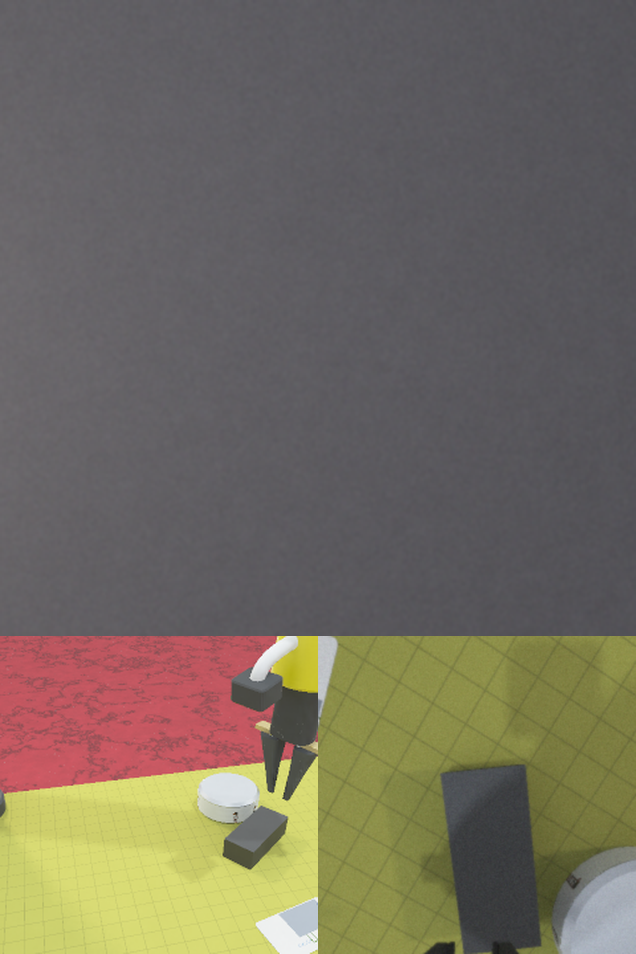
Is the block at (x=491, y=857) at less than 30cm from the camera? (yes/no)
Yes
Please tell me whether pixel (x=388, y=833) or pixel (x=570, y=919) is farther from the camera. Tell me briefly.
Of pixel (x=388, y=833) and pixel (x=570, y=919), the one farther from the camera is pixel (x=388, y=833).
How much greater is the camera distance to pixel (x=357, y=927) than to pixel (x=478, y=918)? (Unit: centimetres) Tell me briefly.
The difference in camera distance, pixel (x=357, y=927) minus pixel (x=478, y=918), is 3.0cm.
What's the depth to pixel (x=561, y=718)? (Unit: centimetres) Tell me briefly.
Relative to the camera, pixel (x=561, y=718) sits at a depth of 20.5cm.
